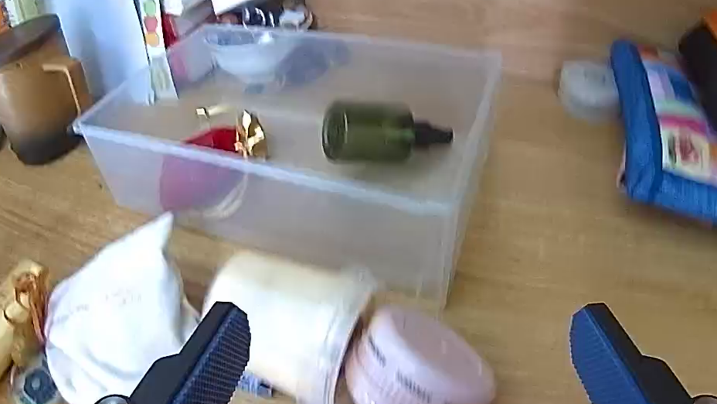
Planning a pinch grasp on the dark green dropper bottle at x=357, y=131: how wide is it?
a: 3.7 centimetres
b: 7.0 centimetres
a

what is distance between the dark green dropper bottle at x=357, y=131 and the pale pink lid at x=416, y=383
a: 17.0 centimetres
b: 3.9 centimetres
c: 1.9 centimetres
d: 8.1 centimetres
a

